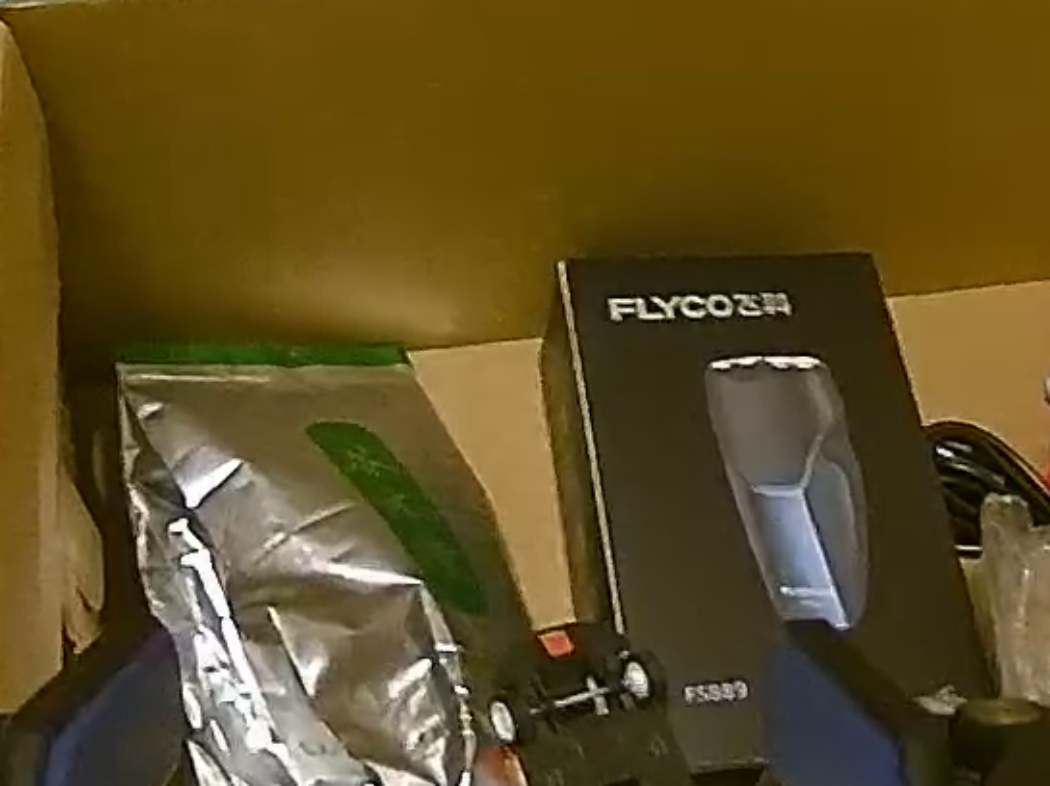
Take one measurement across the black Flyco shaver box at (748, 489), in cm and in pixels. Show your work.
Actual span ≈ 8.4 cm
Opposite edges: (568, 538), (926, 441)
Span in the image = √((926 - 568)² + (538 - 441)²) = 371 px
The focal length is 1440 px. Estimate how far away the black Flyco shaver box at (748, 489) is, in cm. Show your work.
Distance = focal length × actual span / span in the image = 1440 × 8.4 / 371 = 32.6 cm
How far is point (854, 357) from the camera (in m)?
0.33
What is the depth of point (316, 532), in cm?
28.9
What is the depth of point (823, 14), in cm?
29.6
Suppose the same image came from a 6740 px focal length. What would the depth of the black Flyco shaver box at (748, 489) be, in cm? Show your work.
Distance = focal length × actual span / span in the image = 6740 × 8.4 / 371 = 152.6 cm
